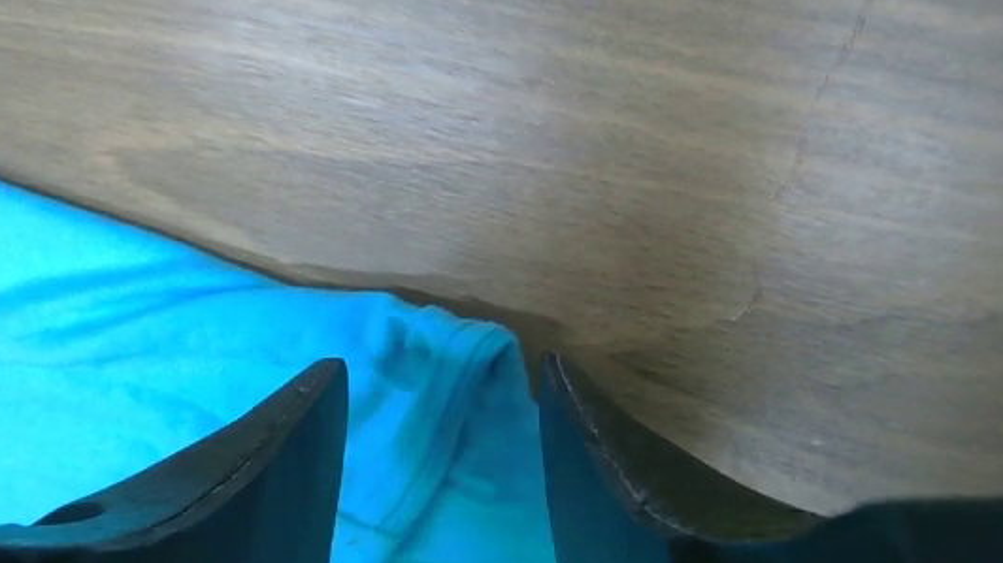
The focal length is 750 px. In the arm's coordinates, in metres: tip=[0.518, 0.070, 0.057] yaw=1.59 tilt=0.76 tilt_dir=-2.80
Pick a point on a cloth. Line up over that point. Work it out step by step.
Cloth: at (38, 332)
Going straight down, the gripper lands at: (468, 350)
Gap right in the picture ≈ -0.121 m
Gap up in the picture ≈ -0.003 m
Picture right, in the arm's axes = (cos(yaw), sin(yaw)) = (cos(1.59), sin(1.59)) = (-0.019, 1.000)
Picture up, in the arm's axes = (-sin(yaw), cos(yaw)) = (-1.000, -0.019)
Move = gap right · picture right + gap up · picture up = -0.121 · (-0.019, 1.000) + (-0.003) · (-1.000, -0.019) = (0.005, -0.121) m
Target = tip + move = (0.518, 0.070) + (0.005, -0.121) = (0.523, -0.051) m
Length of the move = √(0.005² + (-0.121)²) = 0.121 m
Lined up before the move (within 0.02 m)? 0.121 ≥ 0.02, so no
